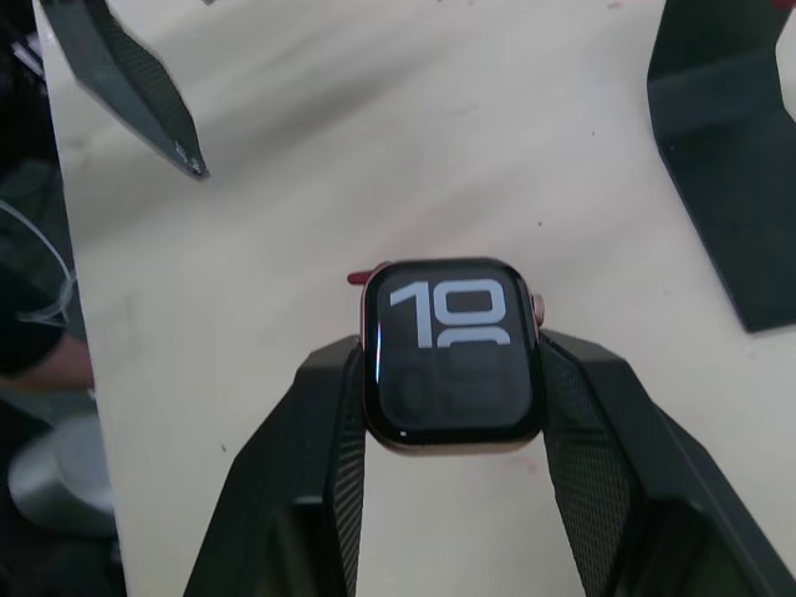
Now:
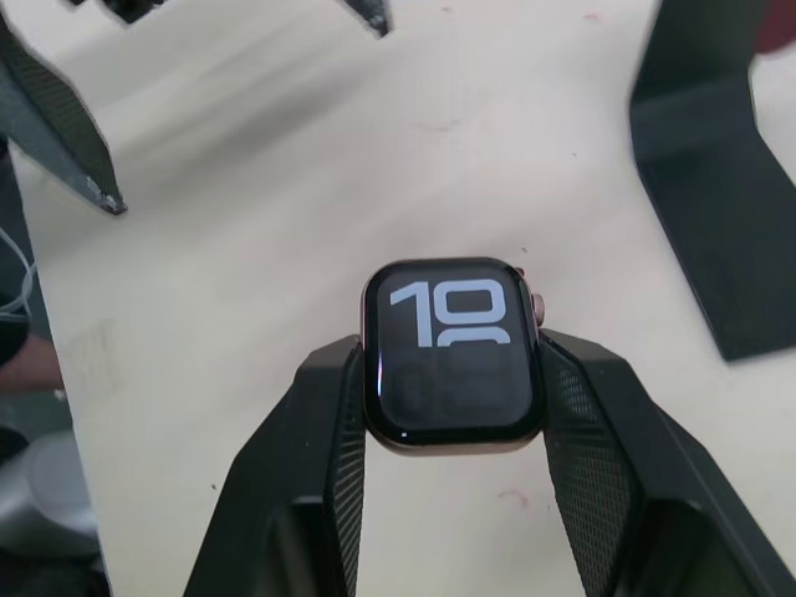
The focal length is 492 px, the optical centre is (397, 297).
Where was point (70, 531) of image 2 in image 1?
[92, 508]
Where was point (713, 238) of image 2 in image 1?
[734, 211]
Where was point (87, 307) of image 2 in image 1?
[118, 283]
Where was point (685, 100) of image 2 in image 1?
[706, 75]
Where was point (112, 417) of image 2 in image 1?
[136, 384]
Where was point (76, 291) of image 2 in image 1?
[108, 268]
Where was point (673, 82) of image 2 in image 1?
[693, 57]
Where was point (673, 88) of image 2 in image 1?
[693, 64]
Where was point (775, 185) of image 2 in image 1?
out of view
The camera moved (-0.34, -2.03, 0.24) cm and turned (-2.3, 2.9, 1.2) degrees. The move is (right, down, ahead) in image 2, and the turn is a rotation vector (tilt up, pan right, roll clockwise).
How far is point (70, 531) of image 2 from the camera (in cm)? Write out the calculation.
Match in image 1: (92, 508)
Lens distortion: small
With the camera's turn undone = (92, 508) rotated by (2.3, -2.9, -1.2) degrees = (66, 498)
Disparity in y = 498 − 531 = -33 px
Pixels from centre = 498 − 297 = 201 px
Depth = (focal length × move down − pixels from centre × move ahead) ÷ disparity = (492 × (-2.03) − 201 × 0.24) ÷ (-33) = (-998.76 − 48.24) ÷ (-33) = -1047 ÷ (-33) = 31.7 cm
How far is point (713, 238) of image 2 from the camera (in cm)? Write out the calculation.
Match in image 1: (734, 211)
Lens distortion: small
With the camera's turn undone = (734, 211) rotated by (2.3, -2.9, -1.2) degrees = (699, 187)
Disparity in y = 187 − 238 = -51 px
Pixels from centre = 187 − 297 = -110 px
Depth = (focal length × move down − pixels from centre × move ahead) ÷ disparity = (492 × (-2.03) − (-110) × 0.24) ÷ (-51) = (-998.76 − (-26.4)) ÷ (-51) = -972.36 ÷ (-51) = 19.1 cm
